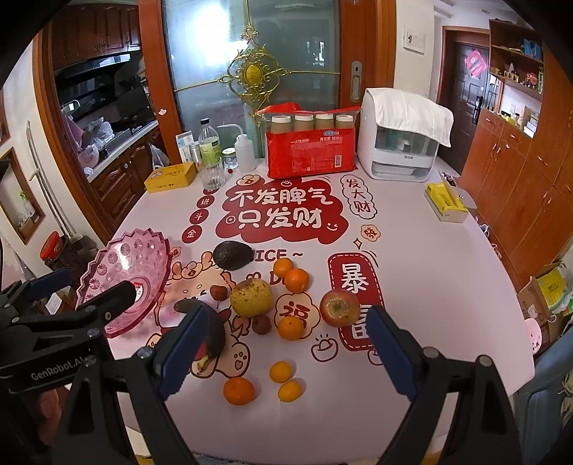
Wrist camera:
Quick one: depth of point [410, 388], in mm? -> 62 millimeters
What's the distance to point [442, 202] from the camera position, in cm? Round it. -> 49 centimeters
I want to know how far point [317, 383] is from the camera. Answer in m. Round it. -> 0.28 meters
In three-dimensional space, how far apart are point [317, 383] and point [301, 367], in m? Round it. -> 0.04 meters
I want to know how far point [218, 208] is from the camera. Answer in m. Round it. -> 0.58 meters
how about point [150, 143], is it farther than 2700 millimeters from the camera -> no
